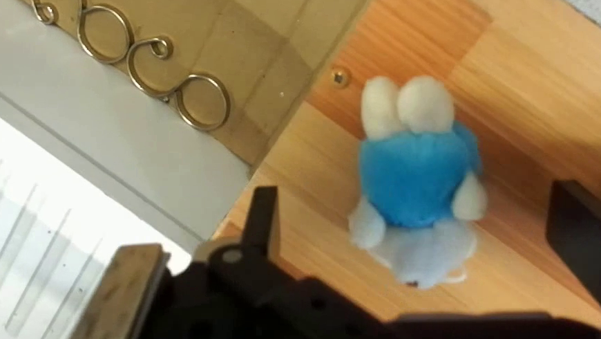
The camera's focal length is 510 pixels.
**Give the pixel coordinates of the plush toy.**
418,174

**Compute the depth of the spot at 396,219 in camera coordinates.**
17.7 cm.

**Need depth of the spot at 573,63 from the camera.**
16.3 cm.

